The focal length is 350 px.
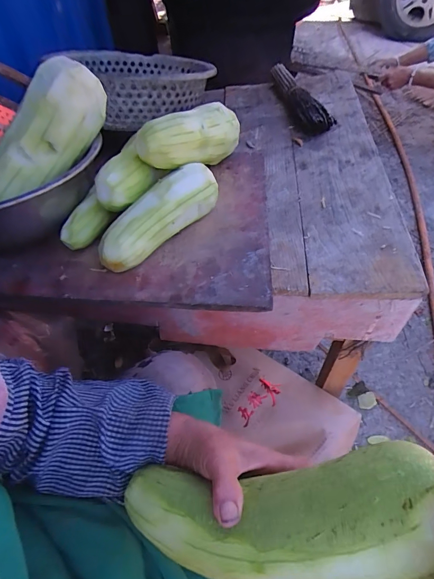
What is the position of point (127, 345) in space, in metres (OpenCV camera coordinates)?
(-0.263, 0.163, 1.022)

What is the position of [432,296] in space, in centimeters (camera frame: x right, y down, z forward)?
(64.8, 2.0, 105.1)

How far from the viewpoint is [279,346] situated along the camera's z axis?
23.37 inches

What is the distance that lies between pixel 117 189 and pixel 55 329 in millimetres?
426

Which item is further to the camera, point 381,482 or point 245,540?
point 245,540

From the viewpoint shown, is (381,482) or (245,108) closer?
(381,482)

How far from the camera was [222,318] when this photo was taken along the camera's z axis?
21.47 inches

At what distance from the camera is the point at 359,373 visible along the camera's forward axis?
3.014 ft

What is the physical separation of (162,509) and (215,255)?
309 mm

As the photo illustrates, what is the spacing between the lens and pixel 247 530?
26.4 cm

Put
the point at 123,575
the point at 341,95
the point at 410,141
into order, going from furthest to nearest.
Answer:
1. the point at 410,141
2. the point at 341,95
3. the point at 123,575

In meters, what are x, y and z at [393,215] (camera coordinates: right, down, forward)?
(0.279, -0.117, 0.551)

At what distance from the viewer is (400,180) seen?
1.520 m

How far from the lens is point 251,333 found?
57.3cm

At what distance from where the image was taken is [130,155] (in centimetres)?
50.5

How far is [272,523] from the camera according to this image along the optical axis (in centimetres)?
25.6

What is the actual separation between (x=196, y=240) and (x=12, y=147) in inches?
10.21

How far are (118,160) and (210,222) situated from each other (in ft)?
0.524

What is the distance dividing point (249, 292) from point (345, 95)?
2.236ft

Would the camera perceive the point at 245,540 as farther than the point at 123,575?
No

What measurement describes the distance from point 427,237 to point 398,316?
2.977ft

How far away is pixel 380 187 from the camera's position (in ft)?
1.968

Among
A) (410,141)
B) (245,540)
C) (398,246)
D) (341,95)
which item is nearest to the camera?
(245,540)
